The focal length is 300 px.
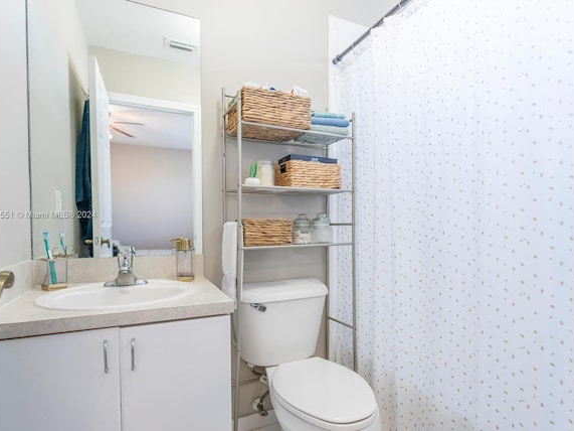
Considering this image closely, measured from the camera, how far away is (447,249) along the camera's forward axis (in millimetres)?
1160

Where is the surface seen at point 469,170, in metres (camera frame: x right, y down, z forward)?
(0.66, -0.16, 1.08)

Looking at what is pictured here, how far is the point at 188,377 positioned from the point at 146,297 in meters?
0.41

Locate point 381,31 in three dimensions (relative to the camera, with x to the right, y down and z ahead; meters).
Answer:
(0.45, -0.88, 1.45)

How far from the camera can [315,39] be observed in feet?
6.00

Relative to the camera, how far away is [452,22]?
1146 millimetres

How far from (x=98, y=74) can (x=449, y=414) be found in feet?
6.73

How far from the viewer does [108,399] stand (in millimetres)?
920

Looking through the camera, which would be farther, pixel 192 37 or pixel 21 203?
pixel 192 37

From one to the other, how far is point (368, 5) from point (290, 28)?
640 mm

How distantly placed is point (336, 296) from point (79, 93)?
5.47 ft

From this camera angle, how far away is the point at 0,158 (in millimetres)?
1027

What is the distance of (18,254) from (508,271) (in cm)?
168

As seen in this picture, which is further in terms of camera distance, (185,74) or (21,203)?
(185,74)

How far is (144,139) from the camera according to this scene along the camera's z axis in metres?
1.46

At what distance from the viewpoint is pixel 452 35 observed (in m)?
1.14

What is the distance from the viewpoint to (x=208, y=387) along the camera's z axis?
1.05 m

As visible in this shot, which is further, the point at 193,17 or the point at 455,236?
the point at 193,17

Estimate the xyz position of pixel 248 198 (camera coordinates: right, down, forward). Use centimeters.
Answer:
(-21, -9, 166)

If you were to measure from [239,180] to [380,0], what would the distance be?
1.65 meters

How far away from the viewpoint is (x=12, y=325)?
0.83 m
